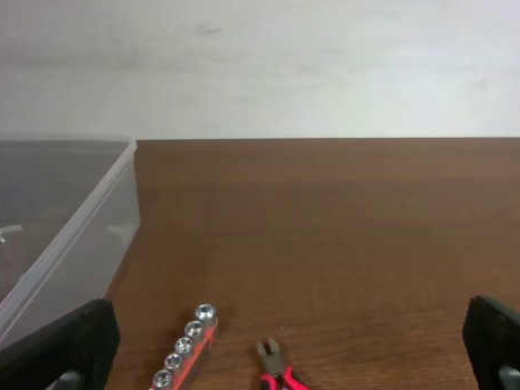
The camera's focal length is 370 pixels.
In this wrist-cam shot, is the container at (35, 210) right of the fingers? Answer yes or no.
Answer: no
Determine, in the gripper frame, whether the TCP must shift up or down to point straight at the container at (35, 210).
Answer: It's down in the gripper's frame.
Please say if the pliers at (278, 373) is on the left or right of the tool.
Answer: My answer: left.
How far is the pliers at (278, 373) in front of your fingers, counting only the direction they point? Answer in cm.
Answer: Close to 9.9 cm.
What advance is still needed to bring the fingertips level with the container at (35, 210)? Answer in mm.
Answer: About 280 mm along the axis.
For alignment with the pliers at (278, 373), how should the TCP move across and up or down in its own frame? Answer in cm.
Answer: Move the gripper 1.0 cm to the left and 15.4 cm down.
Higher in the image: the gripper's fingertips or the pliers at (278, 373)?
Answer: The gripper's fingertips are higher in the image.
